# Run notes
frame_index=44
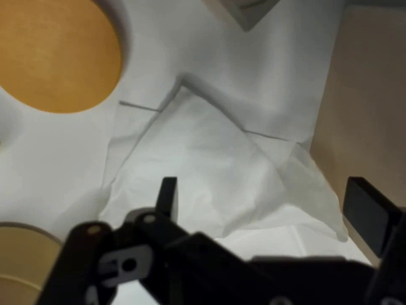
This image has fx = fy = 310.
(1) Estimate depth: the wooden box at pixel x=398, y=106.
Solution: 17.0 centimeters.
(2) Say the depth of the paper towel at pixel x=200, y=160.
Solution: 23.8 centimeters.
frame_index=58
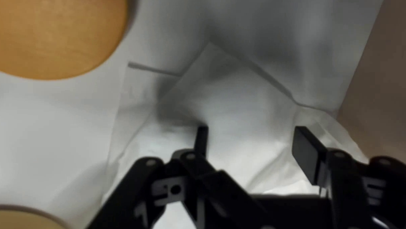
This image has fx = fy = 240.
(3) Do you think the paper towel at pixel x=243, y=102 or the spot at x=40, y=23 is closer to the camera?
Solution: The spot at x=40, y=23.
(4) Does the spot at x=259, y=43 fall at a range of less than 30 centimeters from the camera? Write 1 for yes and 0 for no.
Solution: 1
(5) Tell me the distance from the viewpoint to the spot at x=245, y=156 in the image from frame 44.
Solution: 24.3 centimeters.
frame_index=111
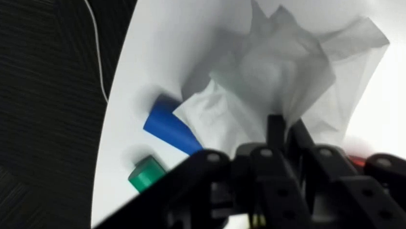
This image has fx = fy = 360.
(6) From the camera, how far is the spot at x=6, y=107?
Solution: 131.3 centimeters.
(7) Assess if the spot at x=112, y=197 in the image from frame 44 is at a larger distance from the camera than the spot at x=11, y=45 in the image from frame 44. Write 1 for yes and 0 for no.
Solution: 1
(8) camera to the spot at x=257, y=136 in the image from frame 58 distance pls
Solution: 17.3 centimeters.
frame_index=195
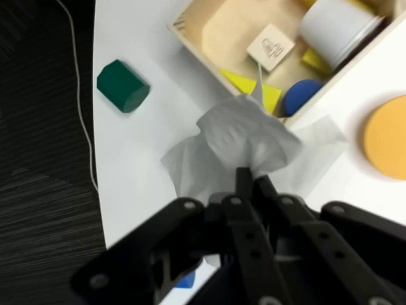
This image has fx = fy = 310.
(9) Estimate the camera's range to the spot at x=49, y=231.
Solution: 127.0 centimeters.
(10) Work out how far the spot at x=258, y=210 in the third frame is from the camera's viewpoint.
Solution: 9.9 centimeters.
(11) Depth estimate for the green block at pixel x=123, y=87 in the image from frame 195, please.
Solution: 29.6 centimeters.
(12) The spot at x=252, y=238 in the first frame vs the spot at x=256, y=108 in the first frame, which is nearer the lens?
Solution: The spot at x=256, y=108 in the first frame.
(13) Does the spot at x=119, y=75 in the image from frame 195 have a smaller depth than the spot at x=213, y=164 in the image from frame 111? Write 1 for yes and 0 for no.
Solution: 0
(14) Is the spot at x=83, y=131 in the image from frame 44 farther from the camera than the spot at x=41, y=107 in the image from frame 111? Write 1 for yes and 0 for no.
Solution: 0
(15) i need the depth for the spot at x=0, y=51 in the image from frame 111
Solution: 121.6 centimeters.
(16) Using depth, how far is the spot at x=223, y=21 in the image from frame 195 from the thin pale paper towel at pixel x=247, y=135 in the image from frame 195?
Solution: 17.7 centimeters.
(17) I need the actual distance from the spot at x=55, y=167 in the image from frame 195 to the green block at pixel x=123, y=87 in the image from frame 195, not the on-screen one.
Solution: 105.4 centimeters.
